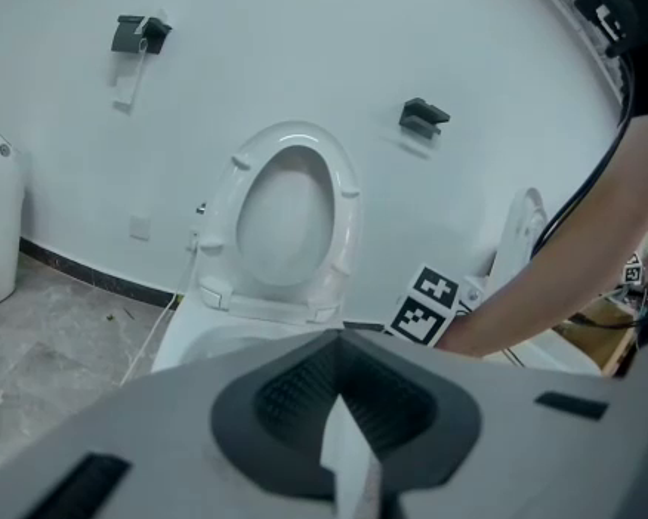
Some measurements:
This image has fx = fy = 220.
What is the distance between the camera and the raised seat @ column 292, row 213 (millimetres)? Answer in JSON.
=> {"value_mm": 532}
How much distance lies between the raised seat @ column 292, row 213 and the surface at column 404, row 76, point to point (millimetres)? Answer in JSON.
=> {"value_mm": 743}
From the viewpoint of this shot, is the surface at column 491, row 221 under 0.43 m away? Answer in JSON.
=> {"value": false}
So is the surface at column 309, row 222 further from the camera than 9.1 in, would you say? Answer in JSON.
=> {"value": true}
